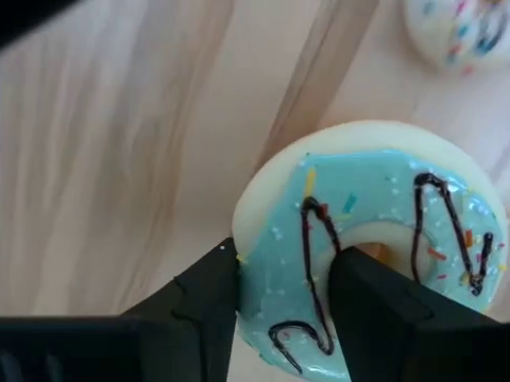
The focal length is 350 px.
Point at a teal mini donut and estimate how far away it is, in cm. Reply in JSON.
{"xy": [372, 179], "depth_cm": 8.3}
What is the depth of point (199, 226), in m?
0.122
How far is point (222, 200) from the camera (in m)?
0.120
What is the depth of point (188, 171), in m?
0.115
